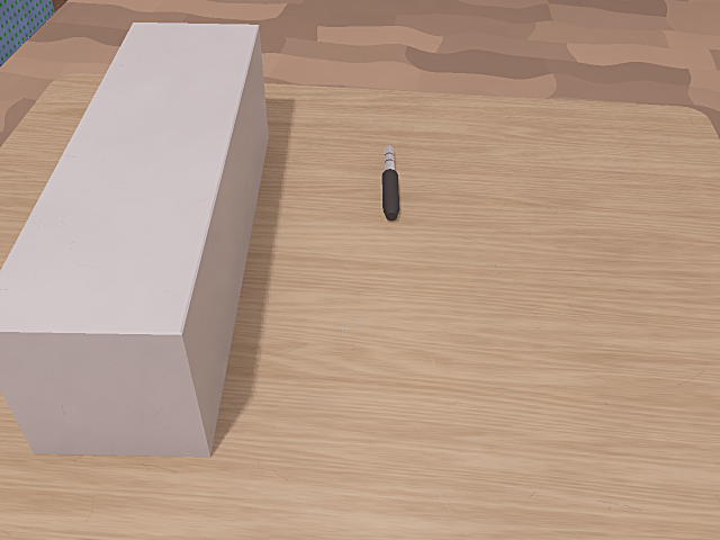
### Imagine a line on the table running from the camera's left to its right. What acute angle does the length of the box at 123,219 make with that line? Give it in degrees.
89

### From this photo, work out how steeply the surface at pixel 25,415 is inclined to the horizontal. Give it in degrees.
90

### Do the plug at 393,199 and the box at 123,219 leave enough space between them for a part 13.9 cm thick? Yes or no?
no

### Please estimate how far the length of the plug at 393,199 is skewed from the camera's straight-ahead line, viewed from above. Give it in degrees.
0

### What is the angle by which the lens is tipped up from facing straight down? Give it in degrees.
46

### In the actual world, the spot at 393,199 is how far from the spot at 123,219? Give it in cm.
17.8

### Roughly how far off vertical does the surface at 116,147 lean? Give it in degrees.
90

